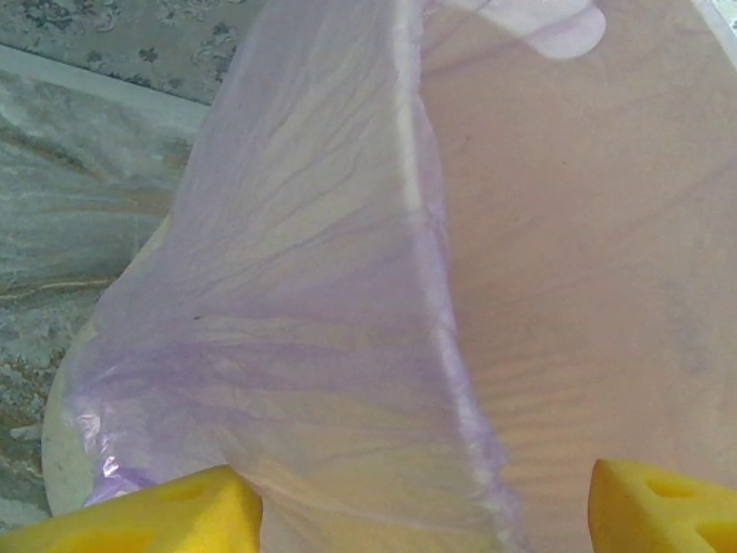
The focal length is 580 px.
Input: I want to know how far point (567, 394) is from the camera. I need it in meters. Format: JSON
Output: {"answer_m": 0.297}
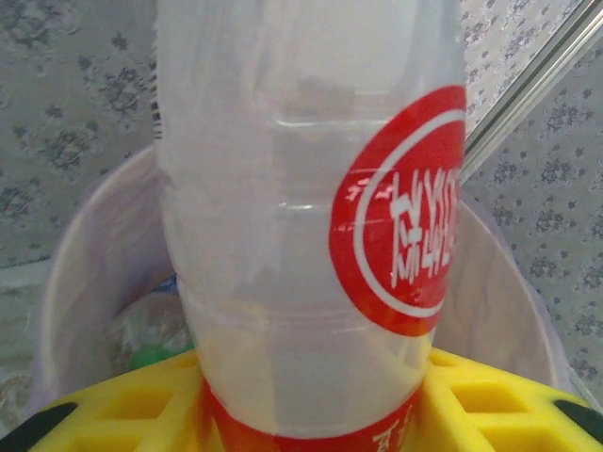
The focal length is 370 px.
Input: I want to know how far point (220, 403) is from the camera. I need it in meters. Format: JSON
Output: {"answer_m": 0.067}
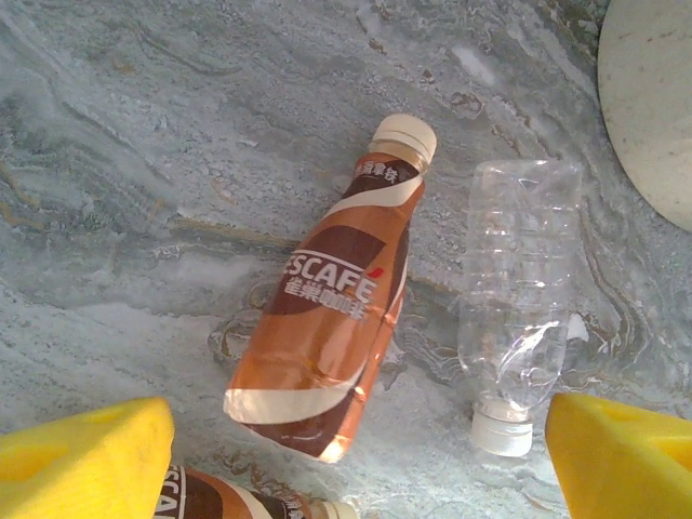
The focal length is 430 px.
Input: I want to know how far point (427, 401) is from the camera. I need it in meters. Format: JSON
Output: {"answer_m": 0.245}
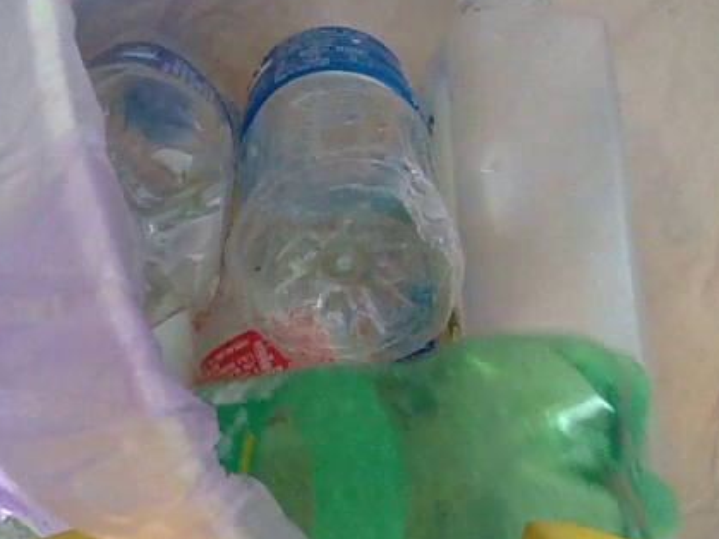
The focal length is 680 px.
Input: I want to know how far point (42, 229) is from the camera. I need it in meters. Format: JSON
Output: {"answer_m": 0.070}
